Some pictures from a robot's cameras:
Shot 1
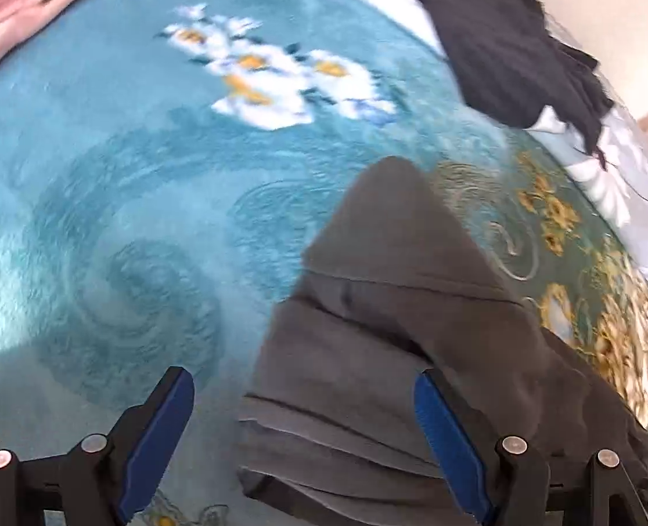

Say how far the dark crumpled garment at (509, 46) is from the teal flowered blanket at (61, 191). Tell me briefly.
Roughly 50.4 centimeters.
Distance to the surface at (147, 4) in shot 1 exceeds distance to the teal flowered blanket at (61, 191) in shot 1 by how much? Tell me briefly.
That's about 7.5 centimeters.
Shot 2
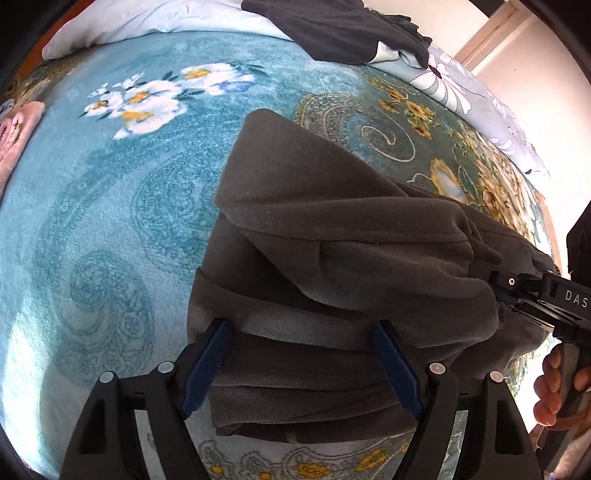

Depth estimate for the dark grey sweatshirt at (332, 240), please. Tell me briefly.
10.2 centimeters from the camera.
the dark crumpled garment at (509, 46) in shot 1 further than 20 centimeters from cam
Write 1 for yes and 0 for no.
1
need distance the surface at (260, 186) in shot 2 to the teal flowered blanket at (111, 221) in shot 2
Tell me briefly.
They're about 12.0 centimeters apart.
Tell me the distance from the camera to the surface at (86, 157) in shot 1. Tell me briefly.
I'd say 18.9 centimeters.
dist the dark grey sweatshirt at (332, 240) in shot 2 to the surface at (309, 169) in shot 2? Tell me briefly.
3.6 centimeters
